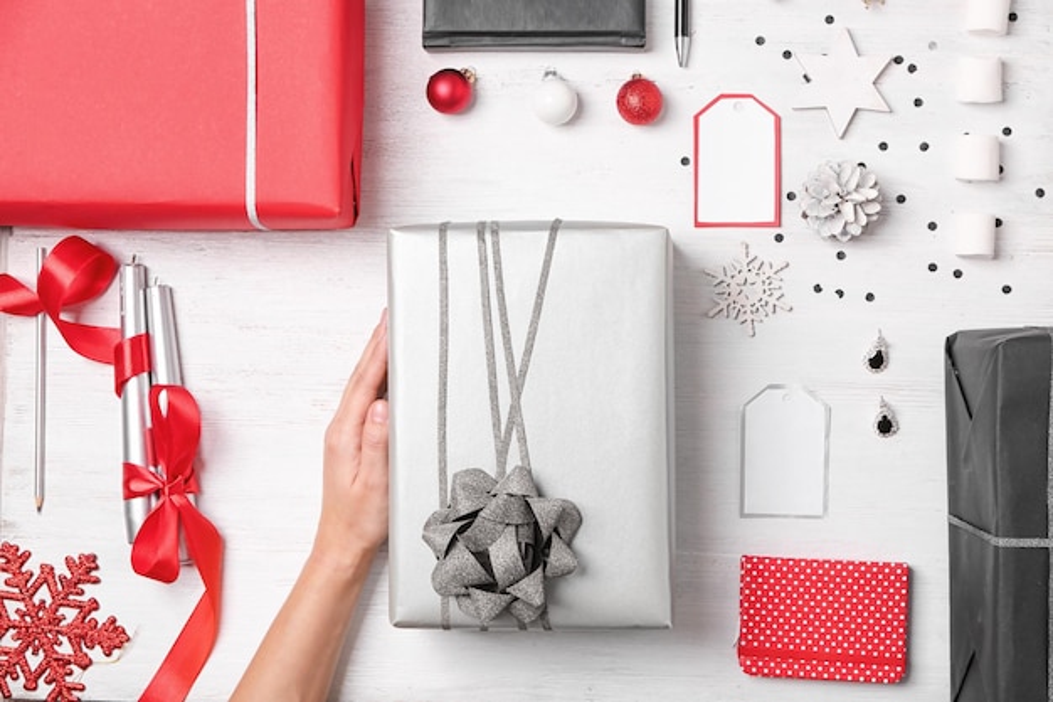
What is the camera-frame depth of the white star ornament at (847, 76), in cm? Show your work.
Edges: (842, 27), (841, 139)
Physical span across the view ≈ 11.1 cm
Apparent span = √((842 − 841)² + (139 − 27)²) = 112 px
Focal length ≈ 1110 px
Distance from the camera = focal length × physical span / apparent span = 1110 × 11.1 / 112 = 110.0 cm
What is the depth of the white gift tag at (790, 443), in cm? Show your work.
Edges: (784, 385), (784, 517)
Physical span across the view ≈ 13.2 cm
Apparent span = 517 − 385 = 132 px
Distance from the camera = focal length × physical span / apparent span = 1110 × 13.2 / 132 = 111.0 cm
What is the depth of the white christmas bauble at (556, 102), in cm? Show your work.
Edges: (556, 71), (556, 127)
Physical span across the view ≈ 5.4 cm
Apparent span = 127 − 71 = 56 px
Distance from the camera = focal length × physical span / apparent span = 1110 × 5.4 / 56 = 107.0 cm
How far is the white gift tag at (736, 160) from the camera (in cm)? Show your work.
Edges: (737, 93), (736, 228)
Physical span across the view ≈ 13.5 cm
Apparent span = √((737 − 736)² + (228 − 93)²) = 135 px
Distance from the camera = focal length × physical span / apparent span = 1110 × 13.5 / 135 = 111.0 cm
